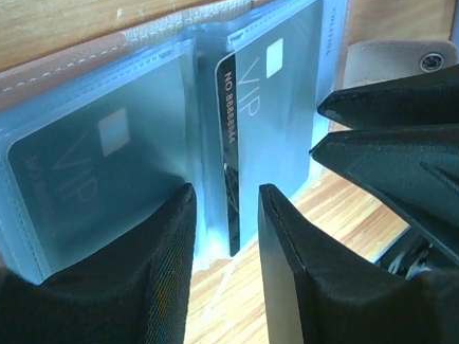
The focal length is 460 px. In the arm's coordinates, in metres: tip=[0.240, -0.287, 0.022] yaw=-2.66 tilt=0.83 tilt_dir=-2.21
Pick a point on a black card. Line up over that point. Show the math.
Black card: at (226, 130)
Where the gripper would land: (223, 190)
Gap right in the image ≈ 0.002 m
Gap up in the image ≈ 0.023 m
Image right, in the arm's axes = (cos(yaw), sin(yaw)) = (cos(-2.66), sin(-2.66)) = (-0.886, -0.463)
Image up, in the arm's axes = (-sin(yaw), cos(yaw)) = (0.463, -0.886)
Move = gap right × image right + gap up × image up = 0.002 × (-0.886, -0.463) + 0.023 × (0.463, -0.886) = (0.009, -0.021) m
Target = tip + move = (0.240, -0.287) + (0.009, -0.021) = (0.249, -0.308) m
Distance to move = √(0.009² + (-0.021)²) = 0.023 m
Lined up before the move (within 0.02 m)? 0.023 ≥ 0.02, so no
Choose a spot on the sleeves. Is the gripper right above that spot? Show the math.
Sleeves: at (77, 166)
Where the gripper would land: (223, 190)
Gap right in the image ≈ -0.045 m
Gap up in the image ≈ 0.030 m
Image right, in the arm's axes = (cos(yaw), sin(yaw)) = (cos(-2.66), sin(-2.66)) = (-0.886, -0.463)
Image up, in the arm's axes = (-sin(yaw), cos(yaw)) = (0.463, -0.886)
Move = gap right × image right + gap up × image up = -0.045 × (-0.886, -0.463) + 0.030 × (0.463, -0.886) = (0.054, -0.006) m
Target = tip + move = (0.240, -0.287) + (0.054, -0.006) = (0.294, -0.293) m
Distance to move = √(0.054² + (-0.006)²) = 0.054 m
Lined up (within 0.02 m)? 0.054 ≥ 0.02, so no
